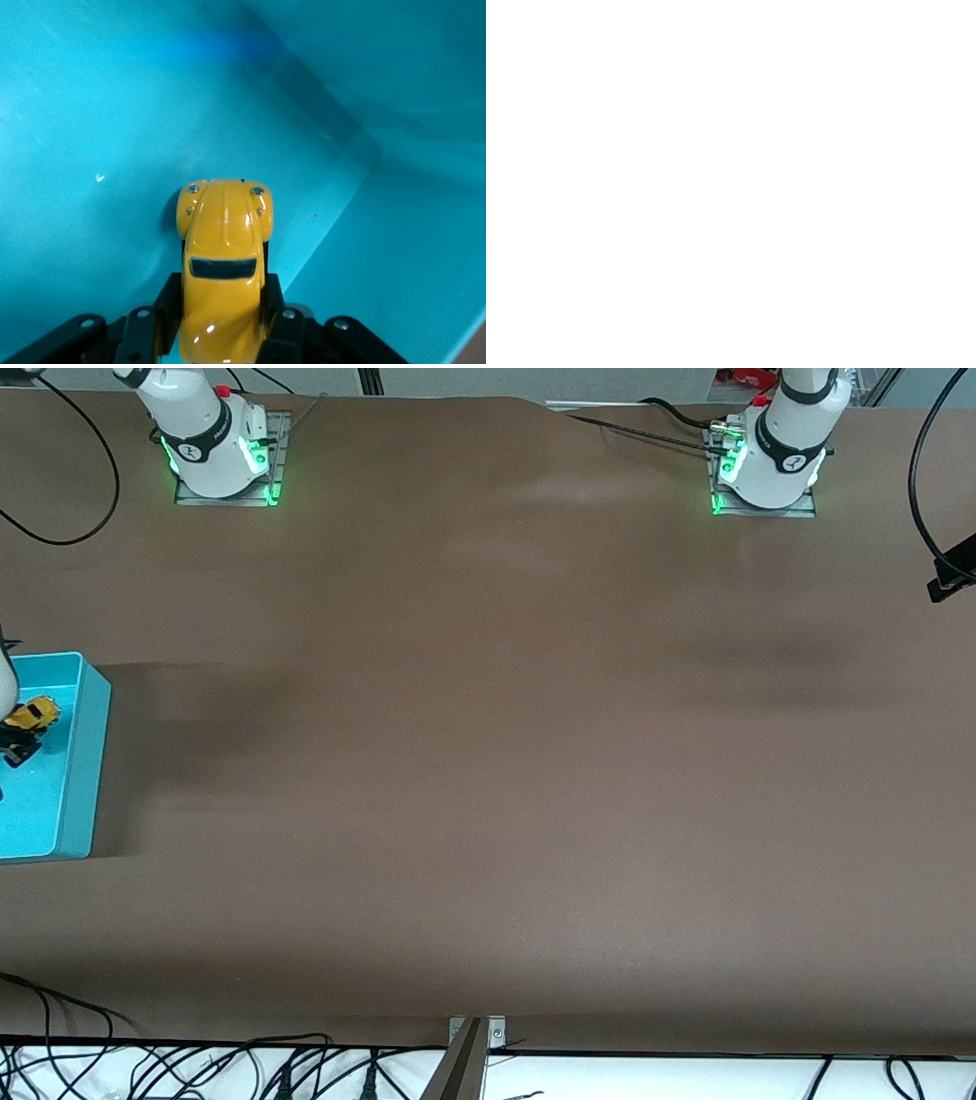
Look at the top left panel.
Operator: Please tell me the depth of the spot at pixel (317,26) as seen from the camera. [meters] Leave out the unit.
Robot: 0.138
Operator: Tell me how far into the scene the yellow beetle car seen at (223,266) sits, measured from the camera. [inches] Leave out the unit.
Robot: 5.2
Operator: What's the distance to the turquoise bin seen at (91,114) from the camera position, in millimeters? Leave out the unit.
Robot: 142
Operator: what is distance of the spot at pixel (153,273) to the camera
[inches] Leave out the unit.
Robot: 7.2
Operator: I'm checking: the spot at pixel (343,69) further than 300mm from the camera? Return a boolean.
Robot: False
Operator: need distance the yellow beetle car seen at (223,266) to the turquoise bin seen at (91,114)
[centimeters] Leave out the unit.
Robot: 9.7
